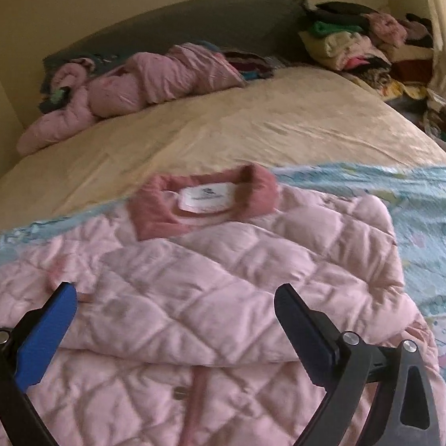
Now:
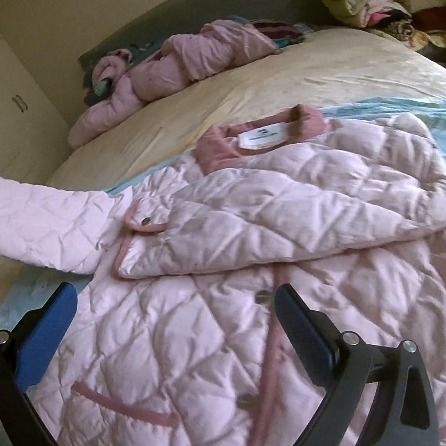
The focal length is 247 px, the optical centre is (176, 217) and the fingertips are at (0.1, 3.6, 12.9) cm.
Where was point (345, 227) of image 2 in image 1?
[272, 342]
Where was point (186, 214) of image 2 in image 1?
[110, 290]
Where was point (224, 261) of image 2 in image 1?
[143, 356]
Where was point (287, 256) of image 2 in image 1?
[206, 364]
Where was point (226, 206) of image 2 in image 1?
[151, 293]
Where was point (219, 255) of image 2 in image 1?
[138, 349]
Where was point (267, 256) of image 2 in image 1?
[186, 361]
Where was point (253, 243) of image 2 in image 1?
[172, 346]
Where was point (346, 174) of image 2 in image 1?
[287, 274]
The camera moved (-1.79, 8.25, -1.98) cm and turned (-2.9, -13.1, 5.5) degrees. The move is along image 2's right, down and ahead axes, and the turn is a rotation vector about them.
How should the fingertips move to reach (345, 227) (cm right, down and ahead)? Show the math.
Same point in image 1: (272, 342)
Lens distortion: too large to triangulate
Estimated depth ~ 18.7 cm
Right of the camera ~ 15.5 cm
Down from the camera ~ 0.9 cm
Offset = (right, down, depth) - fingertips = (15.5, 0.9, 18.7) - (0.1, 3.6, 12.9) = (15.4, -2.7, 5.8) cm
Between the fingers? no
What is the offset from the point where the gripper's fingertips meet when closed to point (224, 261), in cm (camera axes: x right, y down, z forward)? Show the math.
Same point in image 1: (143, 356)
Lens distortion: too large to triangulate
Estimated depth ~ 24.5 cm
Right of the camera ~ 4.9 cm
Down from the camera ~ 4.5 cm
Offset = (right, down, depth) - fingertips = (4.9, 4.5, 24.5) - (0.1, 3.6, 12.9) = (4.8, 0.9, 11.6) cm
Between the fingers? no
